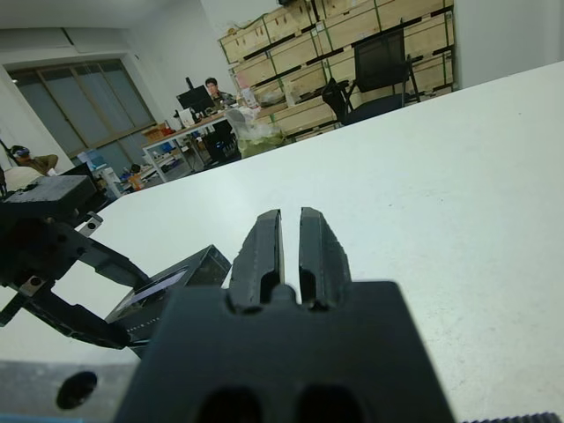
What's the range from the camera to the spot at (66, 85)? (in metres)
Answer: 3.53
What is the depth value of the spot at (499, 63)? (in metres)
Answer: 1.93
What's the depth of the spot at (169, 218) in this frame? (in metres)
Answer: 0.49
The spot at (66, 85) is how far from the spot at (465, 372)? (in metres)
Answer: 5.08
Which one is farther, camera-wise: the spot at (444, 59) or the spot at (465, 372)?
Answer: spot at (444, 59)
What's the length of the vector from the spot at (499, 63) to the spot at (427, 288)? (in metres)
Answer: 2.62
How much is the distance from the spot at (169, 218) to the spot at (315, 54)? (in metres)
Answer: 2.63
